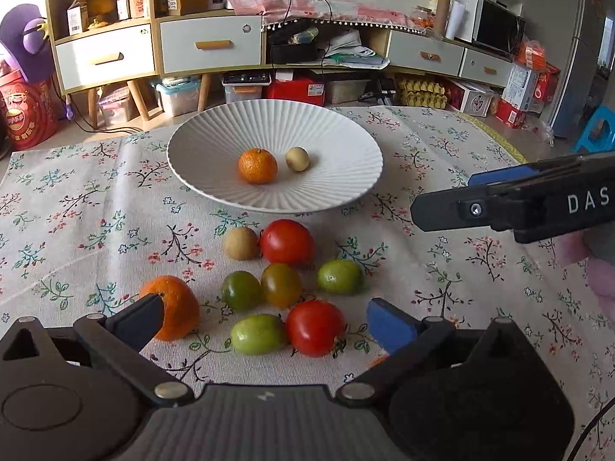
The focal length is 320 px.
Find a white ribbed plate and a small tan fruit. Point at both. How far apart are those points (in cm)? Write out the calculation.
White ribbed plate: pixel (329, 134), depth ~ 33.9 cm
Small tan fruit: pixel (297, 158), depth ~ 31.0 cm
Difference across the image ~ 5.3 cm
Depth difference = 33.9 - 31.0 = 2.9 cm
Straight-line distance = sqrt(difference across the image**2 + depth difference**2) = sqrt(5.3**2 + 2.9**2) = 6.0 cm
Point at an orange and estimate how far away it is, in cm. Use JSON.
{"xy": [174, 307], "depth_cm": 17.9}
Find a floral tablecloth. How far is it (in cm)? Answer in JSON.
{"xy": [61, 224], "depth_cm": 26.1}
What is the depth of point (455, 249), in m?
0.254
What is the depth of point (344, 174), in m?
0.290
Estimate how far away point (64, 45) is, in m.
0.794
